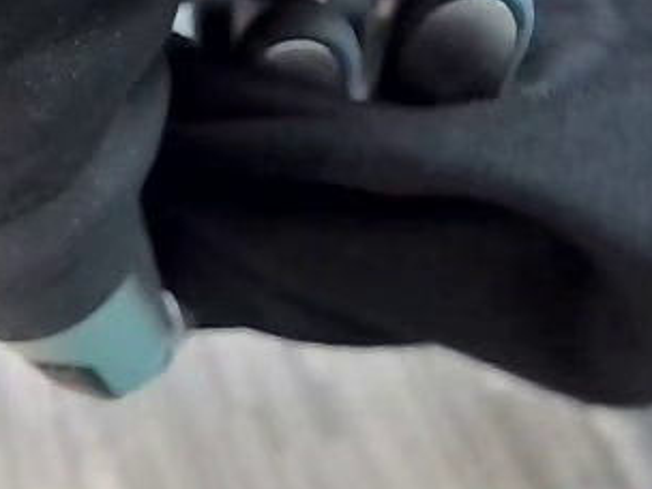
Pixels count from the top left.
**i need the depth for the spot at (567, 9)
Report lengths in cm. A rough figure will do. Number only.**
12

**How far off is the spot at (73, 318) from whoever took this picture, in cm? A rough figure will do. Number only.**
8

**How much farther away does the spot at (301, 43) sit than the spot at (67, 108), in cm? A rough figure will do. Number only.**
4

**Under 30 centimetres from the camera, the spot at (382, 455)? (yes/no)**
no

